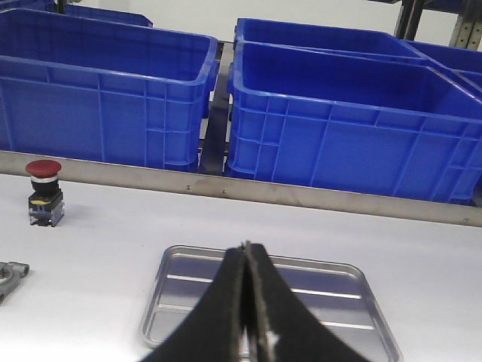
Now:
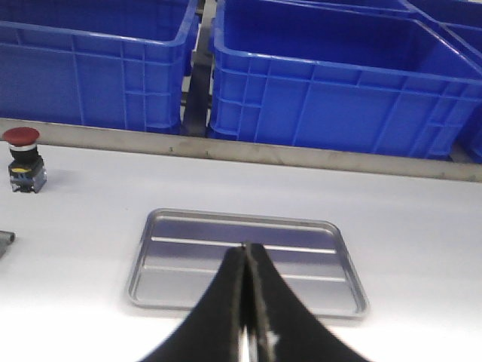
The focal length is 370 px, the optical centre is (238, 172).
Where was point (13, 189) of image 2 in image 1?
[31, 222]
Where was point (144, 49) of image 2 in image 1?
[167, 88]
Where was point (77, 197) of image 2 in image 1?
[93, 232]
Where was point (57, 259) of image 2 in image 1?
[70, 295]
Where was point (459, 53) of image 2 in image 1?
[474, 97]
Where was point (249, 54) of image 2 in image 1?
[267, 94]
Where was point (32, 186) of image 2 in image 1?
[50, 220]
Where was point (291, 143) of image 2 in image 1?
[309, 184]
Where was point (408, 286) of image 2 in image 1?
[439, 336]
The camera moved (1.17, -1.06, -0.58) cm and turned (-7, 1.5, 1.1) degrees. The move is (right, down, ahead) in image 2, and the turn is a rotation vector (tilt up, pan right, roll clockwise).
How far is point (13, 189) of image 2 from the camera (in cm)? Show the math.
In image 1: (31, 222)
Lens distortion: small
Corrected for the turn = (31, 222) rotated by (7, -1.5, -1.1) degrees = (21, 181)
Disparity in x = 21 − 13 = 8 px, too small to triangulate
Estimated depth ≈ 46.6 cm
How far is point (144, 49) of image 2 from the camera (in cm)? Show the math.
In image 1: (167, 88)
Lens distortion: small
Corrected for the turn = (167, 88) rotated by (7, -1.5, -1.1) degrees = (152, 40)
Disparity in y = 40 − 49 = -9 px, too small to triangulate
Estimated depth ≈ 50.5 cm
